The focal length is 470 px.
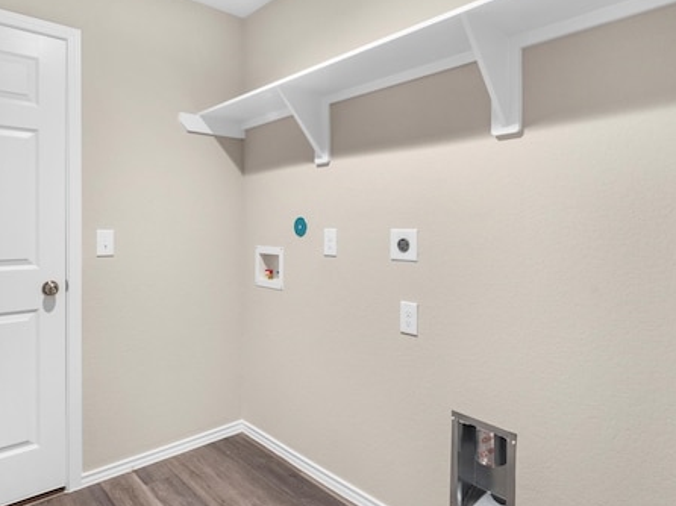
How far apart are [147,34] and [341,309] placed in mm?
1642

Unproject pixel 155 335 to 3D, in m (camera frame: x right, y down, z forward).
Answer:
(-0.92, 0.41, 2.30)

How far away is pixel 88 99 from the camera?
2.00 meters

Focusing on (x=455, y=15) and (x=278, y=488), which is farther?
(x=278, y=488)

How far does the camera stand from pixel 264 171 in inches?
96.6

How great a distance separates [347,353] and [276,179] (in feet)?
3.10

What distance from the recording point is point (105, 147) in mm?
2061

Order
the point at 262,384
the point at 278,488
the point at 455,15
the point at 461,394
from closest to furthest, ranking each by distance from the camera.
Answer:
the point at 455,15
the point at 461,394
the point at 278,488
the point at 262,384

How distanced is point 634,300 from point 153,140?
204 centimetres

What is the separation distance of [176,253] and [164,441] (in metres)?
0.95

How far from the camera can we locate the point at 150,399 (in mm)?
2306

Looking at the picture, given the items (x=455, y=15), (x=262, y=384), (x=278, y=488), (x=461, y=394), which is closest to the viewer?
(x=455, y=15)

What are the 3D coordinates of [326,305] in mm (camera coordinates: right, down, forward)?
(-59, 231, 2135)

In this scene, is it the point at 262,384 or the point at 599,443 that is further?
the point at 262,384

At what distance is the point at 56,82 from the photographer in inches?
74.4

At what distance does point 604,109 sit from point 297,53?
1.43 metres

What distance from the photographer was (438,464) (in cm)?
176

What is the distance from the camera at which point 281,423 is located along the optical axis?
7.98 ft

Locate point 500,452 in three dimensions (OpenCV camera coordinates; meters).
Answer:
(0.52, 0.63, 1.60)

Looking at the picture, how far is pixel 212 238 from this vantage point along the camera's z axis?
250 cm

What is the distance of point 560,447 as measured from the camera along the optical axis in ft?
4.78

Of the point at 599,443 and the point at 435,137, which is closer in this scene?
the point at 599,443

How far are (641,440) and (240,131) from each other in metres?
2.17
